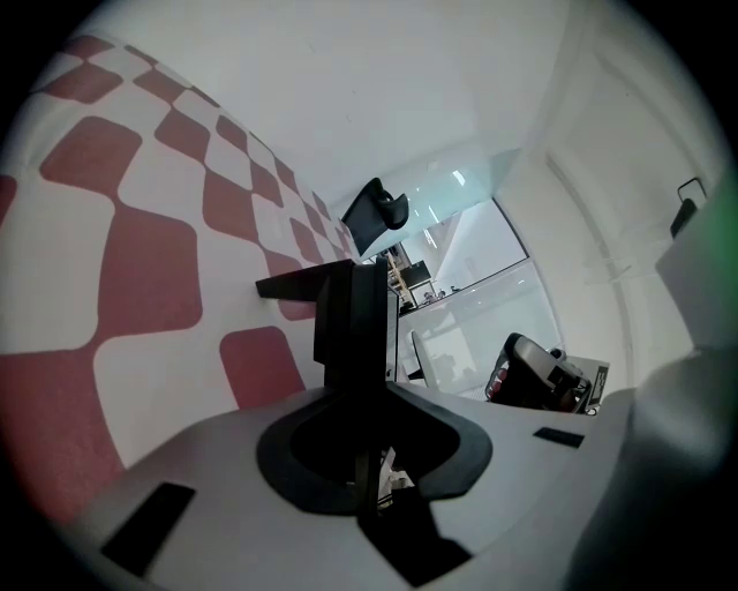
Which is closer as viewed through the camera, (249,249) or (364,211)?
(249,249)

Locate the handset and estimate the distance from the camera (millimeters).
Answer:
[353, 323], 100 millimeters

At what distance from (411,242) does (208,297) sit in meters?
3.710

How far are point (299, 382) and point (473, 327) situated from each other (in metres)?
2.110

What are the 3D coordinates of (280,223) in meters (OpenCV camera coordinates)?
(-0.121, -0.106, 0.215)

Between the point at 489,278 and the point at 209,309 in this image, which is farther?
the point at 489,278

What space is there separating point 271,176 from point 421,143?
112.8 centimetres

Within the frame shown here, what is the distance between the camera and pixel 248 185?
0.562 ft

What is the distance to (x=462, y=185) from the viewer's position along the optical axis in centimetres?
137.0

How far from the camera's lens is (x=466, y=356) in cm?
184.0

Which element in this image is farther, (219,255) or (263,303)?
(263,303)

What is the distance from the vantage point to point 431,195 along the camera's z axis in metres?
1.418

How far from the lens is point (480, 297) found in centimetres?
178.4

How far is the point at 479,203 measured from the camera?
1.754m

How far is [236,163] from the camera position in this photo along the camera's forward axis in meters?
0.159

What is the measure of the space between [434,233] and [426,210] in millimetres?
1881

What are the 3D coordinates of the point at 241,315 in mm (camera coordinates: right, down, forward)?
(-95, 11, 114)

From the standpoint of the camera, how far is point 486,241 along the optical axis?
7.216ft
